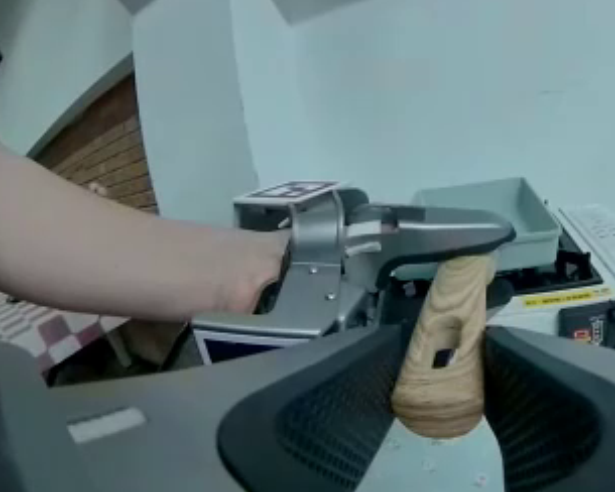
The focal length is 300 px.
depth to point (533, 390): 7 centimetres
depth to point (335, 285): 16 centimetres
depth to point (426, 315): 12 centimetres
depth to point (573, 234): 26 centimetres
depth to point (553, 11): 34 centimetres
